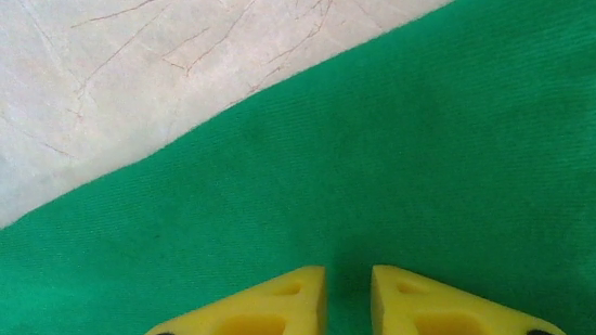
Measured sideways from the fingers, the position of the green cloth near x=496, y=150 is 2.6 cm to the right.
